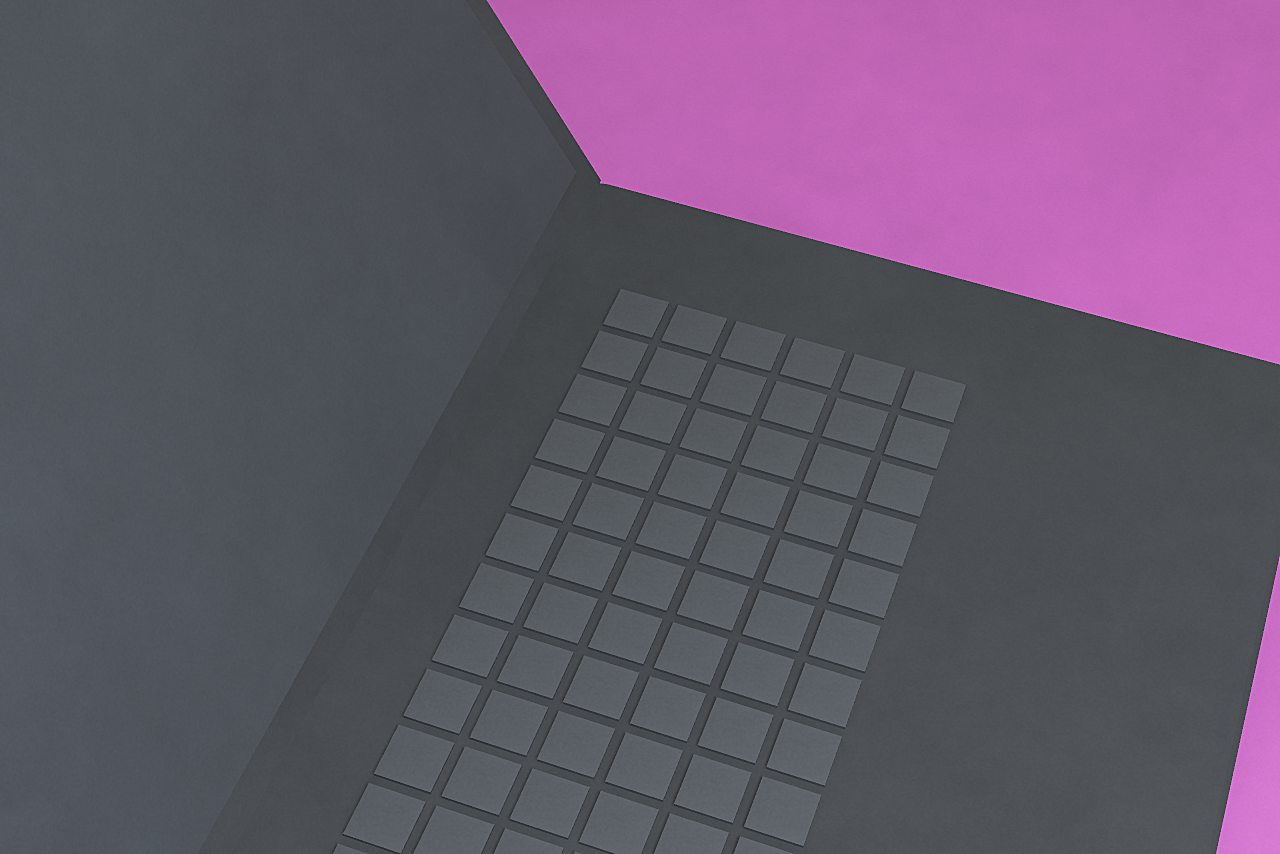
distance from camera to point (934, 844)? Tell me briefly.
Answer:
About 57 cm from the camera.
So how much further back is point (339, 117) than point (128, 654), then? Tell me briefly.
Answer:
About 8 cm.
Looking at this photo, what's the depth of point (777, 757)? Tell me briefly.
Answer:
Around 58 cm.
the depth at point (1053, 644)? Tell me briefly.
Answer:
It's about 61 cm away.
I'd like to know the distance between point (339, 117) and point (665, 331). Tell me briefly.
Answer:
Close to 12 cm.
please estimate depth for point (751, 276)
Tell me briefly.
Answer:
70 cm or so.
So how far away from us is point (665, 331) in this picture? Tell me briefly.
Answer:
Roughly 68 cm.
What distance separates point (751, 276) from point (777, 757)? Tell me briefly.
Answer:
The distance is about 18 cm.
